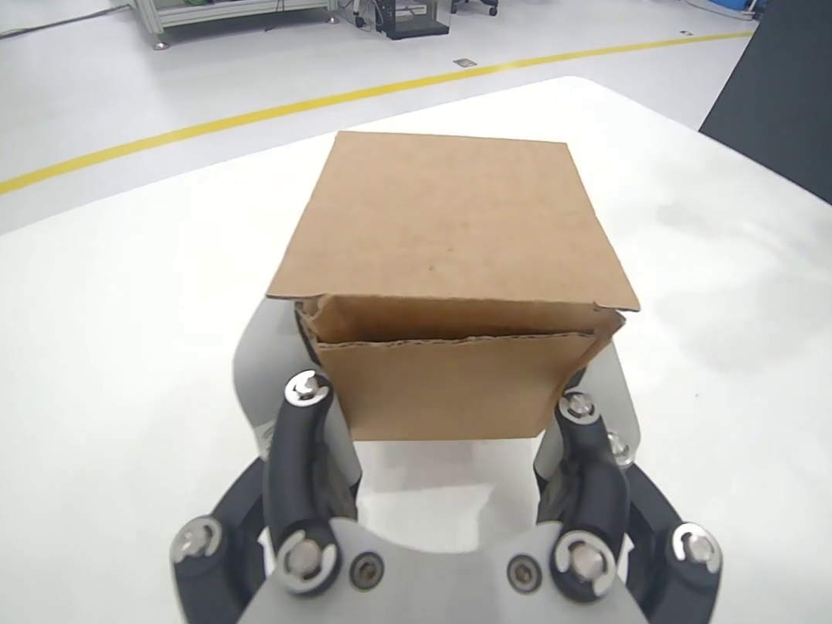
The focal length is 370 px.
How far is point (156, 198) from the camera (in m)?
0.27
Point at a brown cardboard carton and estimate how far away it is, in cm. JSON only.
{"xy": [452, 276], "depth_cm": 8.6}
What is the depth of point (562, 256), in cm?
9.3
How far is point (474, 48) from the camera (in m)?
2.48
